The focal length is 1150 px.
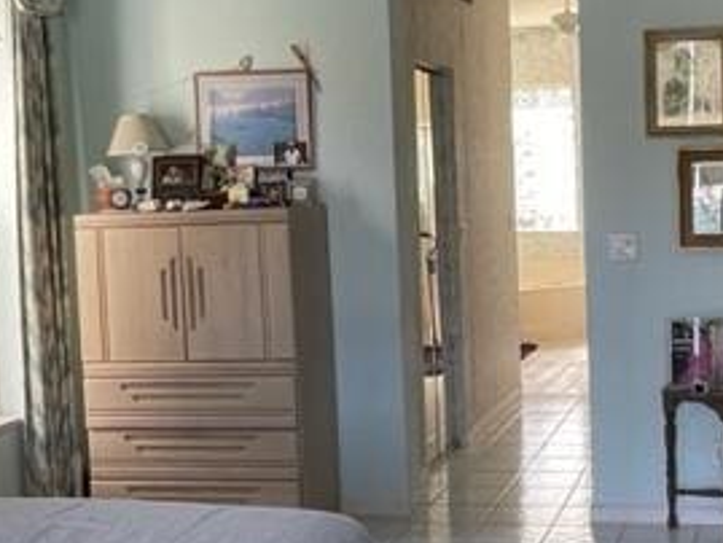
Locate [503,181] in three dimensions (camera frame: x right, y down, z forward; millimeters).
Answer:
(897, -565, 7127)

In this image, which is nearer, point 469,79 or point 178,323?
point 178,323

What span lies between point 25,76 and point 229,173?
2.80ft

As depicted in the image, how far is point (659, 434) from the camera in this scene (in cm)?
440

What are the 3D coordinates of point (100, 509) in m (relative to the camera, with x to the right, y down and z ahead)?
(-0.57, 0.53, 2.71)

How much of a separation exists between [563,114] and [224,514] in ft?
25.2

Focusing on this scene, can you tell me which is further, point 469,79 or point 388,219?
point 469,79

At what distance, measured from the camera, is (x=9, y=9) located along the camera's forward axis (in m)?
4.69

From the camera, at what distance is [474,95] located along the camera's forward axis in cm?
639

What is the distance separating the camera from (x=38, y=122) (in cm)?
472

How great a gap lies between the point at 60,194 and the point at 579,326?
5.57m

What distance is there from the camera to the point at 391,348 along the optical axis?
4727 millimetres

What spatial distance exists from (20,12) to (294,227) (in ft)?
4.55

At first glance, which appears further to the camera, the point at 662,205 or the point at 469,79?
the point at 469,79

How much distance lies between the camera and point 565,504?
15.6ft

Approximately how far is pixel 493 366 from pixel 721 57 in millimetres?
2979

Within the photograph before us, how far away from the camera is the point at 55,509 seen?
2764mm

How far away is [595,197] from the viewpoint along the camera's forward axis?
4381 millimetres

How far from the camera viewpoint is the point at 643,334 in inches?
172

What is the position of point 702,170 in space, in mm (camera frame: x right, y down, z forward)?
(1296, -383, 4214)

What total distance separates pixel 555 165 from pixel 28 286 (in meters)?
6.04
